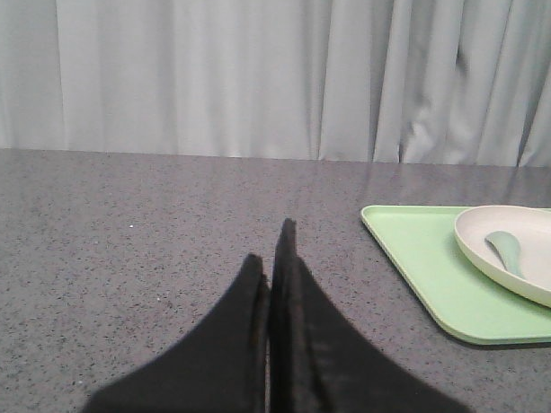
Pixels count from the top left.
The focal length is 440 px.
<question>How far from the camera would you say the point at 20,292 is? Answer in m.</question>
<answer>0.404 metres or so.</answer>
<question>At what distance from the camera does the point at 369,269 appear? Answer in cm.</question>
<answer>Around 48.8 centimetres.</answer>
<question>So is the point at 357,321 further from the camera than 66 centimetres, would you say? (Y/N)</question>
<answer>N</answer>
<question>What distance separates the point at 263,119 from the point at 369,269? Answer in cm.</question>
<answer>Straight line: 40.5 centimetres.</answer>
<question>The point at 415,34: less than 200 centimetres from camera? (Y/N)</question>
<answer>Y</answer>
